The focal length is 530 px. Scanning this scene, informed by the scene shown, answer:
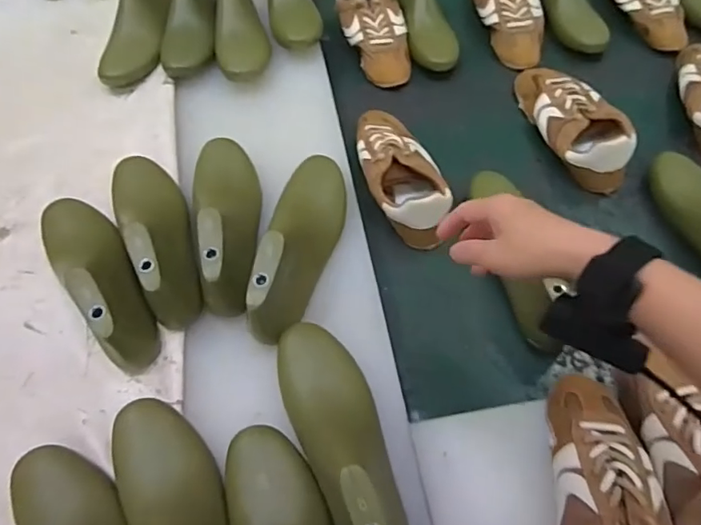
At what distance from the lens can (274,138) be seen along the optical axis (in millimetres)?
726

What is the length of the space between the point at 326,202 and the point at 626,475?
1.349 ft

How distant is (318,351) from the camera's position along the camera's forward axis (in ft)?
1.748

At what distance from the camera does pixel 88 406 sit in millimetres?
544

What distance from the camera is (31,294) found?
63.2 centimetres

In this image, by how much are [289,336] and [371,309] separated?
0.106 meters

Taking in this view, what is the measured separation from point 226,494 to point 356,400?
144 mm

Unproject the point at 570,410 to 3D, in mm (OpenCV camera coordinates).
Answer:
(203, 137, 494)

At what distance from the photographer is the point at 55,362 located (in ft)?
1.921

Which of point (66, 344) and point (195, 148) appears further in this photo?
point (195, 148)

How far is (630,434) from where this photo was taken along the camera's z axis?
1.570 feet

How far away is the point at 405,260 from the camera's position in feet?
2.289

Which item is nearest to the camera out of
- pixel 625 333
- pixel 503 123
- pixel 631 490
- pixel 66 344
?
pixel 625 333

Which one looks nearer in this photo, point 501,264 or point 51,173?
point 501,264

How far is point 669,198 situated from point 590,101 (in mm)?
178

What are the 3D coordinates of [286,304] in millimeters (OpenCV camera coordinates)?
(-67, 44, 561)

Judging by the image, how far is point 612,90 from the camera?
837mm

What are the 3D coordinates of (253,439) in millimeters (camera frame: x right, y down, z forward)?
(-89, 162, 489)

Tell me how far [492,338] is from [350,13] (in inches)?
23.36

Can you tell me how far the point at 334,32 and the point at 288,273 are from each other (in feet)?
1.839

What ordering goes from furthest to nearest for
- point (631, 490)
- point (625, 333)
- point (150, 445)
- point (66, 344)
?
point (66, 344)
point (150, 445)
point (631, 490)
point (625, 333)

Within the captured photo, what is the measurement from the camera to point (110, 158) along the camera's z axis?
0.732 meters

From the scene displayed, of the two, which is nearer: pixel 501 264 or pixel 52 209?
pixel 501 264
